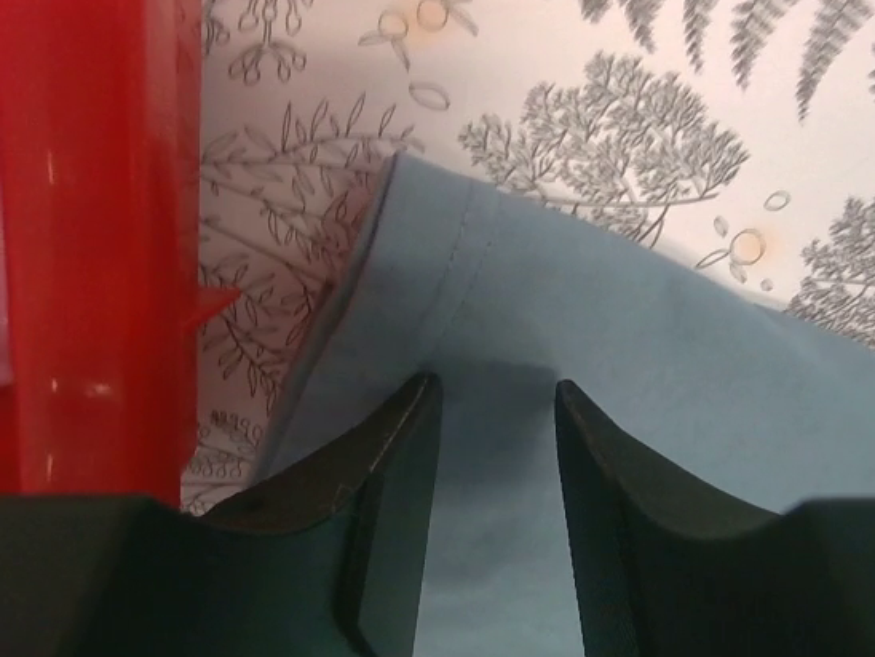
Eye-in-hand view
the blue cloth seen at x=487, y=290 distance from viewpoint	0.14 metres
